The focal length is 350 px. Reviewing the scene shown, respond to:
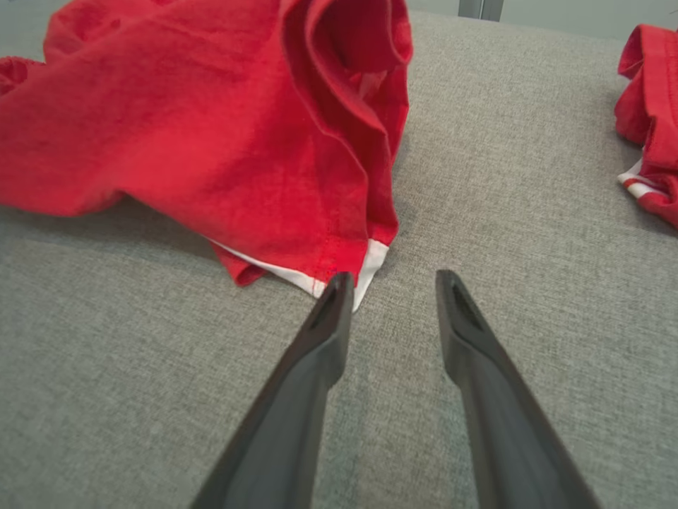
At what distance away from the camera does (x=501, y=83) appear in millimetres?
210

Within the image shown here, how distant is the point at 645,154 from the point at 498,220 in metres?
0.070

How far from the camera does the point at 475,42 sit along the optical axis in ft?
0.823

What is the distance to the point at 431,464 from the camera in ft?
0.346

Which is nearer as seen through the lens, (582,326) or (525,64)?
(582,326)

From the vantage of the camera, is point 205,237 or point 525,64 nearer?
point 205,237

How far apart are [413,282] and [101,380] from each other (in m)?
0.122

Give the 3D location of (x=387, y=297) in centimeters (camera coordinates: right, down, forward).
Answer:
(1.9, 1.7, 13.7)

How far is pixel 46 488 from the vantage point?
12.0 centimetres

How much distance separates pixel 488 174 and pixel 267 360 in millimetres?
131

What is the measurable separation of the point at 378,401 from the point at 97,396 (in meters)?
0.101

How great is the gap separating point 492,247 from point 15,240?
0.220 metres

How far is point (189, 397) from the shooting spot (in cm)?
12.8

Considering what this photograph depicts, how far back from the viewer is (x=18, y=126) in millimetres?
162

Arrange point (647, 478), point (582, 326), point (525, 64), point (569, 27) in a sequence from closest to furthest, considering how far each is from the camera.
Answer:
1. point (647, 478)
2. point (582, 326)
3. point (525, 64)
4. point (569, 27)

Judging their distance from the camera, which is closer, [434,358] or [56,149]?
[434,358]

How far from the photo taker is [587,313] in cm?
12.1

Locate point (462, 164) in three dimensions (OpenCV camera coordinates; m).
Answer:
(0.063, -0.046, 0.171)

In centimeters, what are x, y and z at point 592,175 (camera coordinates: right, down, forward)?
(12.6, -3.9, 15.8)

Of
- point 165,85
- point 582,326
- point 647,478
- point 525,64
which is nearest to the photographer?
point 647,478

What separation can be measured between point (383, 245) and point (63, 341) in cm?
13.2

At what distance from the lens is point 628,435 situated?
99mm

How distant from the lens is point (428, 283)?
13.7cm
